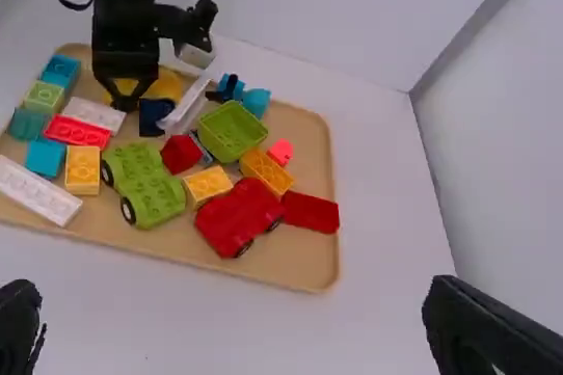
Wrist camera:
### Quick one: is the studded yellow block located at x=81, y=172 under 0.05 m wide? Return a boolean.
true

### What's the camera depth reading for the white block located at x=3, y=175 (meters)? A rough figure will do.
0.39 m

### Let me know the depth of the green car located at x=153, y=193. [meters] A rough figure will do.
0.41 m

